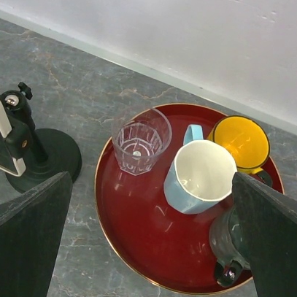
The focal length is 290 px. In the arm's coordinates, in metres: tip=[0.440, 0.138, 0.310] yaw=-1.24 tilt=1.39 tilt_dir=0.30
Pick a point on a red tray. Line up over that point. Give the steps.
Red tray: at (142, 234)
Going straight down, the gripper lands at: (120, 255)
Gap right in the image ≈ 0.032 m
Gap up in the image ≈ 0.032 m
Image right, in the arm's axes = (cos(yaw), sin(yaw)) = (cos(-1.24), sin(-1.24)) = (0.325, -0.946)
Image up, in the arm's axes = (-sin(yaw), cos(yaw)) = (0.946, 0.325)
Move = gap right × image right + gap up × image up = 0.032 × (0.325, -0.946) + 0.032 × (0.946, 0.325) = (0.041, -0.020) m
Target = tip + move = (0.440, 0.138) + (0.041, -0.020) = (0.481, 0.118) m
Length of the move = √(0.041² + (-0.020)²) = 0.046 m
Lined up before the move (within 0.02 m)? 0.046 ≥ 0.02, so no
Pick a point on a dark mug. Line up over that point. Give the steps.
Dark mug: at (229, 246)
Going straight down, the gripper lands at: (120, 255)
Gap right in the image ≈ 0.132 m
Gap up in the image ≈ 0.005 m
Image right, in the arm's axes = (cos(yaw), sin(yaw)) = (cos(-1.24), sin(-1.24)) = (0.325, -0.946)
Image up, in the arm's axes = (-sin(yaw), cos(yaw)) = (0.946, 0.325)
Move = gap right × image right + gap up × image up = 0.132 × (0.325, -0.946) + 0.005 × (0.946, 0.325) = (0.048, -0.123) m
Target = tip + move = (0.440, 0.138) + (0.048, -0.123) = (0.488, 0.015) m
Length of the move = √(0.048² + (-0.123)²) = 0.132 m
Lined up before the move (within 0.02 m)? 0.132 ≥ 0.02, so no
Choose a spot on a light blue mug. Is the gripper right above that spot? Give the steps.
Light blue mug: at (201, 176)
Going straight down, the gripper lands at: (120, 255)
Gap right in the image ≈ 0.114 m
Gap up in the image ≈ 0.111 m
Image right, in the arm's axes = (cos(yaw), sin(yaw)) = (cos(-1.24), sin(-1.24)) = (0.325, -0.946)
Image up, in the arm's axes = (-sin(yaw), cos(yaw)) = (0.946, 0.325)
Move = gap right × image right + gap up × image up = 0.114 × (0.325, -0.946) + 0.111 × (0.946, 0.325) = (0.142, -0.072) m
Target = tip + move = (0.440, 0.138) + (0.142, -0.072) = (0.582, 0.066) m
Length of the move = √(0.142² + (-0.072)²) = 0.159 m
Lined up (within 0.02 m)? 0.159 ≥ 0.02, so no
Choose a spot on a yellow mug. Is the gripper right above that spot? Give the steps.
Yellow mug: at (241, 143)
Going straight down, the gripper lands at: (120, 255)
Gap right in the image ≈ 0.183 m
Gap up in the image ≈ 0.167 m
Image right, in the arm's axes = (cos(yaw), sin(yaw)) = (cos(-1.24), sin(-1.24)) = (0.325, -0.946)
Image up, in the arm's axes = (-sin(yaw), cos(yaw)) = (0.946, 0.325)
Move = gap right × image right + gap up × image up = 0.183 × (0.325, -0.946) + 0.167 × (0.946, 0.325) = (0.217, -0.119) m
Target = tip + move = (0.440, 0.138) + (0.217, -0.119) = (0.657, 0.019) m
Length of the move = √(0.217² + (-0.119)²) = 0.247 m
Lined up (within 0.02 m)? 0.247 ≥ 0.02, so no
